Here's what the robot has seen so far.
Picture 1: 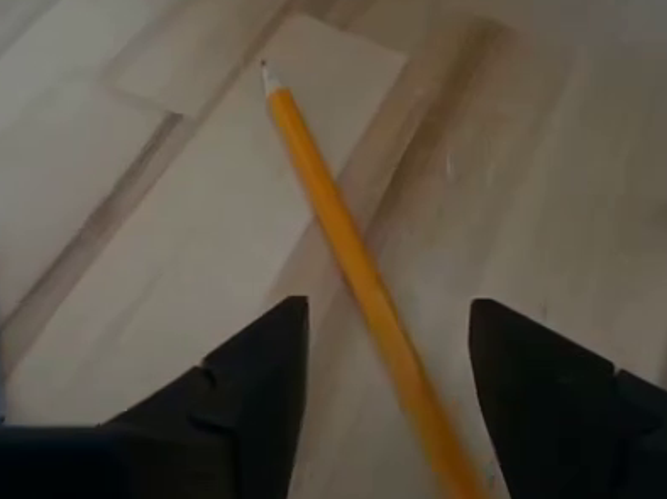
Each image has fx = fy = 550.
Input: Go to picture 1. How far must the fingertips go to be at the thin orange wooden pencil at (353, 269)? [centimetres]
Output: 2.9 cm
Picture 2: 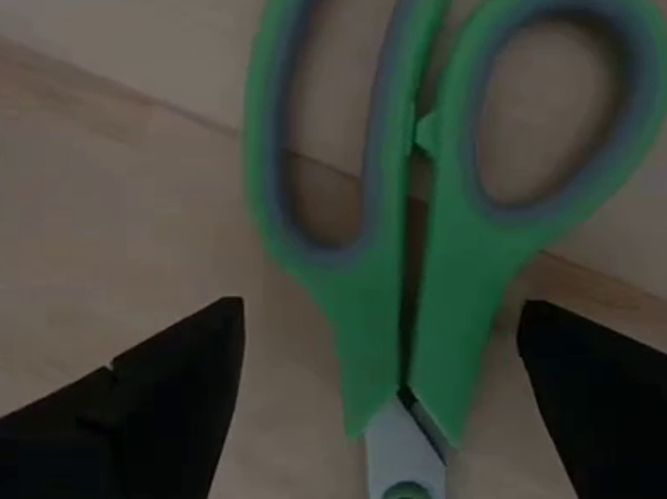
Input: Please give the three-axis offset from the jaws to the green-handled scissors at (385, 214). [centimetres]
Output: left 0.4 cm / up 2.6 cm / back 0.6 cm
